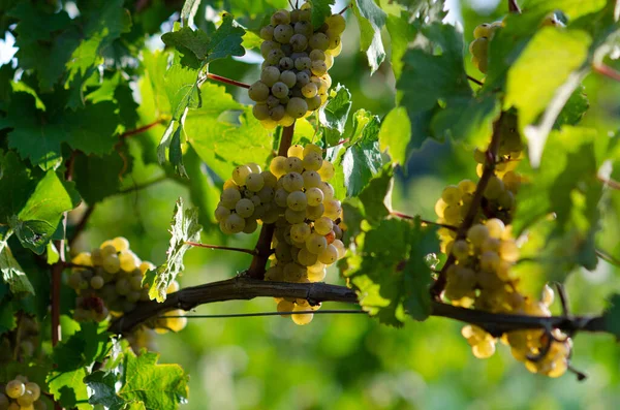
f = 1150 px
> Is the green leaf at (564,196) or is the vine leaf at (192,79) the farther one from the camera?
Looks like the vine leaf.
